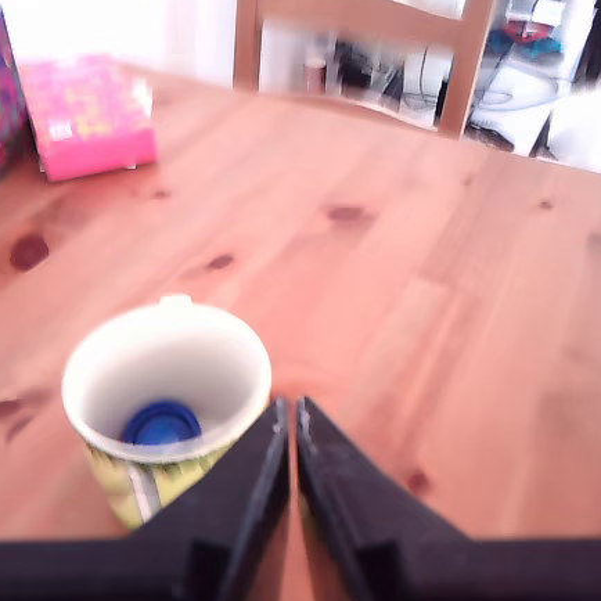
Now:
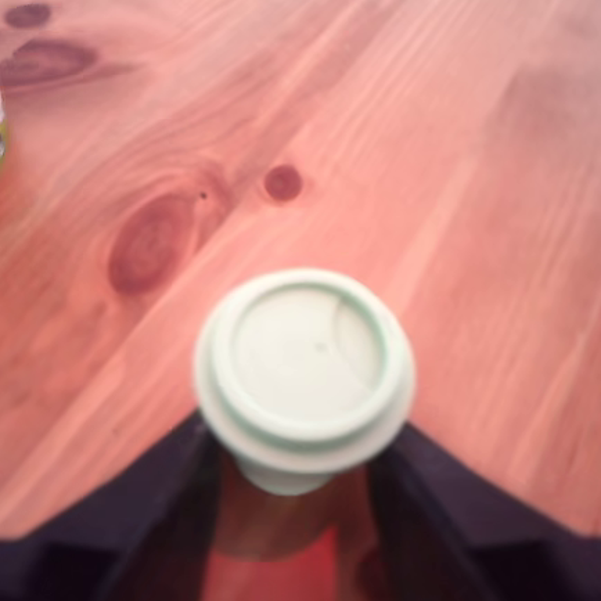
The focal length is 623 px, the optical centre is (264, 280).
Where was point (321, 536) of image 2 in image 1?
out of view
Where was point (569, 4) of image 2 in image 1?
[566, 338]
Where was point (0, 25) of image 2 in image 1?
hidden
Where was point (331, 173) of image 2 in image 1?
[445, 473]
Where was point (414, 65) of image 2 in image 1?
[479, 392]
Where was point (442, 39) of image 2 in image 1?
[492, 371]
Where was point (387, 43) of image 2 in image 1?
[459, 377]
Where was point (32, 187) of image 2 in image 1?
hidden
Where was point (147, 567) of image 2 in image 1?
on the gripper
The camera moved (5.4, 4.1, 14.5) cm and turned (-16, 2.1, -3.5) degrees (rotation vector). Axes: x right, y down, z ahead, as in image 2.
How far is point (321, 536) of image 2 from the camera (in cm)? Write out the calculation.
In image 1: out of view, so can't triangulate
Depth by eye ≈ 12.4 cm
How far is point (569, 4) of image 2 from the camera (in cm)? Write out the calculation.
In image 1: (566, 338)
Lens distortion: small
Corrected for the turn = (566, 338) rotated by (16, -2.1, 3.5) degrees = (542, 181)
Parallax in y = 181 - 4 = 177 px
Pixels from centre = 181 - 280 = -99 px
Depth = (focal length × move down - pixels from centre × move ahead) / parallax = (623 × 4.1 - (-99) × 14.5) / 177 = (2554.3 - (-1435.5)) / 177 = 3989.8 / 177 = 22.5 cm
